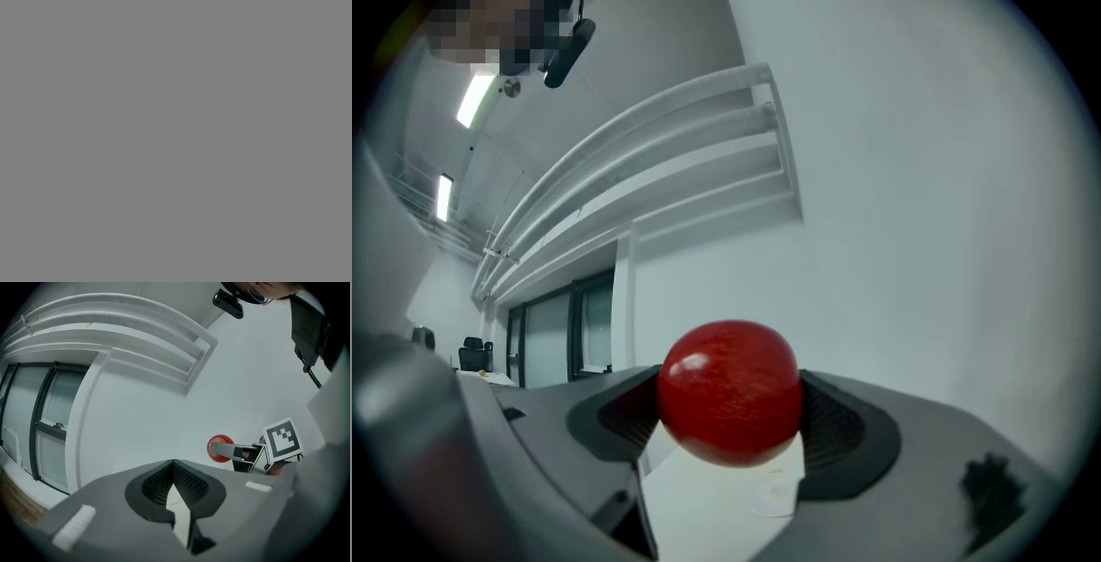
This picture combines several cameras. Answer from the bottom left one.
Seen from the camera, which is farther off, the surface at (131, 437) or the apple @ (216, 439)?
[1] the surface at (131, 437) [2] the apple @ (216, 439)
[1]
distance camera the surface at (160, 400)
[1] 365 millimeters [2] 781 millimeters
[2]
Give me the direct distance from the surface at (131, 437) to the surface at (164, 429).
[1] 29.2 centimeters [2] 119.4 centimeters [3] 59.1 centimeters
[1]
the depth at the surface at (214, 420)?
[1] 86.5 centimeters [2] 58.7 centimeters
[2]
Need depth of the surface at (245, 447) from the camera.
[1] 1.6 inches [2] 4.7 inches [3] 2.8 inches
[2]
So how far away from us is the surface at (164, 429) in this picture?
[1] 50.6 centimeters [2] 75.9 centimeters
[2]
